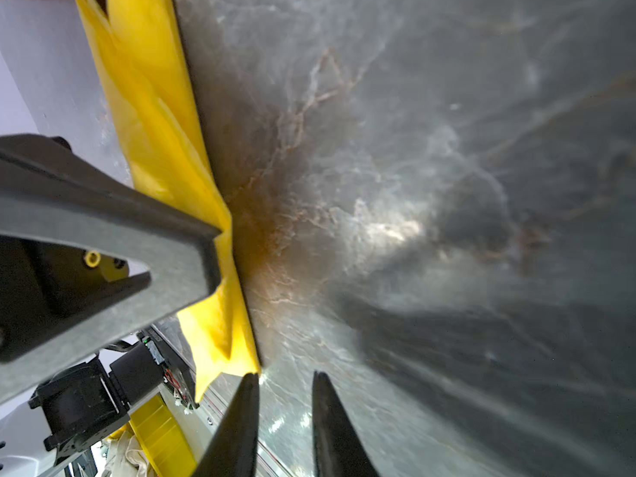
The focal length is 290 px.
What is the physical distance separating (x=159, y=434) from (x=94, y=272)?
0.769 metres

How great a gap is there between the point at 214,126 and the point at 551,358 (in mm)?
110

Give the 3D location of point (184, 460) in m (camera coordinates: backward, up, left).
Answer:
(-0.716, -0.519, 0.337)

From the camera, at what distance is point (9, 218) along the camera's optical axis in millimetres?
58

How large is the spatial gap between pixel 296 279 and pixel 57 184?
7.7 centimetres

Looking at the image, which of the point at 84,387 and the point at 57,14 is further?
the point at 84,387

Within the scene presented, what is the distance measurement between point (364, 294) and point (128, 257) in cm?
6.5

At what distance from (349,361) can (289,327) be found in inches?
1.24

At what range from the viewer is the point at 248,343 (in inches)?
5.84

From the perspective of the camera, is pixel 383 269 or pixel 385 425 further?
pixel 385 425

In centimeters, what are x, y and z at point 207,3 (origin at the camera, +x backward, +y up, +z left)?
(-7.9, 6.5, 3.3)

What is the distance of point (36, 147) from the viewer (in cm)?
7.8

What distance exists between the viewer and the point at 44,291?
0.277 ft

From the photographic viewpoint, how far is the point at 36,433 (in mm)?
280

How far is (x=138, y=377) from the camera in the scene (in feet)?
1.219

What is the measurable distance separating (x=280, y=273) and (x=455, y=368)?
0.207ft

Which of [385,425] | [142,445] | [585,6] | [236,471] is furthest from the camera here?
[142,445]

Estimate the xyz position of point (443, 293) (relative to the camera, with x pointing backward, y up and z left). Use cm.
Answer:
(-7.2, -1.2, -2.9)

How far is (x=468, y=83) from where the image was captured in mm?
51

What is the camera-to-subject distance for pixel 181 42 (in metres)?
0.094

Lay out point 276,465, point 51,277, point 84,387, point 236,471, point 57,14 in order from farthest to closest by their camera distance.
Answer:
point 84,387, point 276,465, point 57,14, point 51,277, point 236,471

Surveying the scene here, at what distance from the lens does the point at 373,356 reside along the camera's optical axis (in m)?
0.099

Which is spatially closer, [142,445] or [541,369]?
[541,369]
